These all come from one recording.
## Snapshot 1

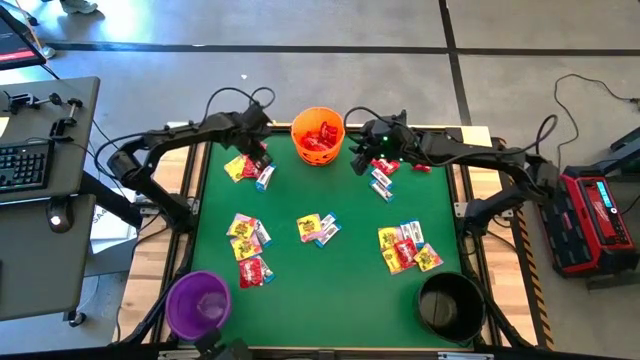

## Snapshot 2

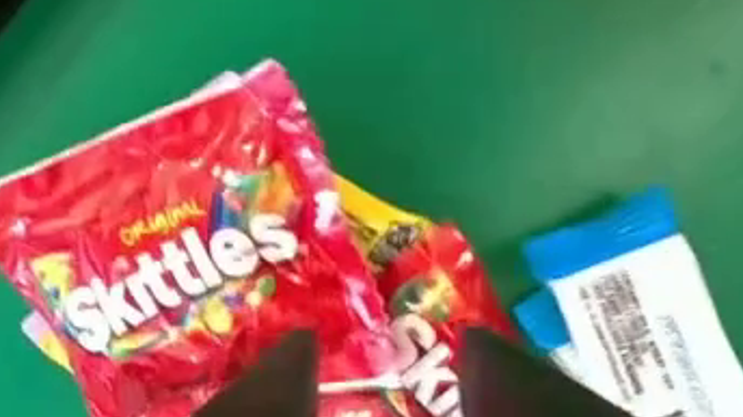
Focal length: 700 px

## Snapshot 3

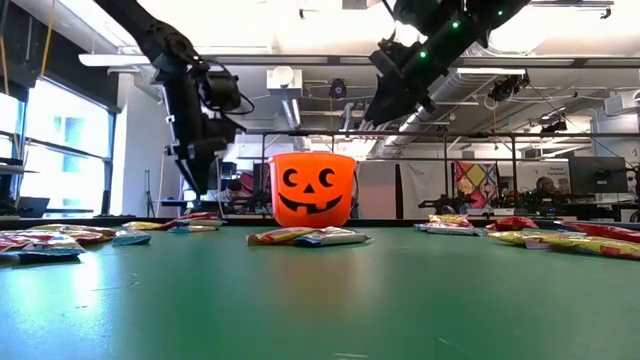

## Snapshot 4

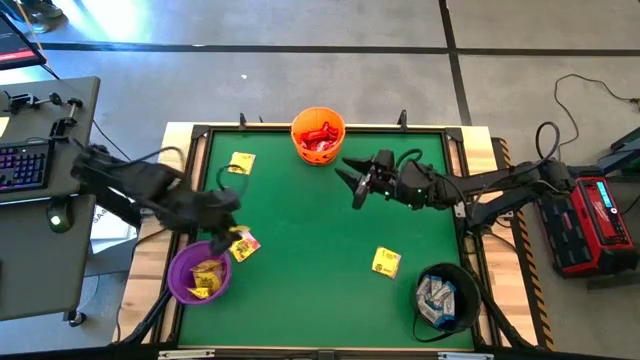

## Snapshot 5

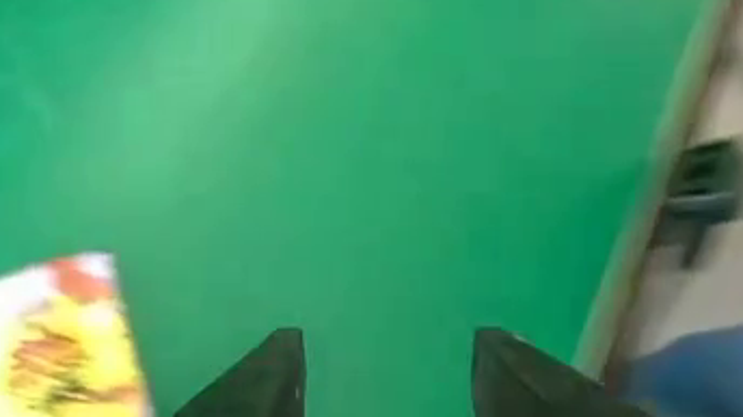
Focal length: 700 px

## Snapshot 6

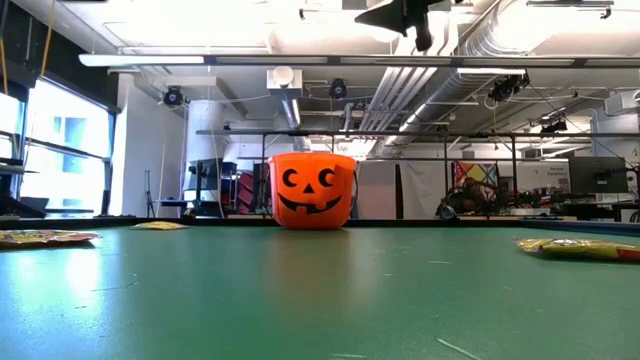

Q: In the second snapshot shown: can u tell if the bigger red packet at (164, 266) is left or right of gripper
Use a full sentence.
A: Relative to the end effector, the bigger red packet at (164, 266) falls on the left.
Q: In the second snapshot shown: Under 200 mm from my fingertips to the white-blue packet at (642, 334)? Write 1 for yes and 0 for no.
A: 1
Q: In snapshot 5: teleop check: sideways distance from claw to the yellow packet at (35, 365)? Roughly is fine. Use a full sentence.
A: The side-to-side move that centers the gripper on the yellow packet at (35, 365) is 143 mm left.
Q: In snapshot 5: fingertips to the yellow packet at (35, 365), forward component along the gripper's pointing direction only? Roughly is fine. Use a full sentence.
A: Projected onto the approach axis, the distance from the fingertips to the yellow packet at (35, 365) comes to 176 mm.
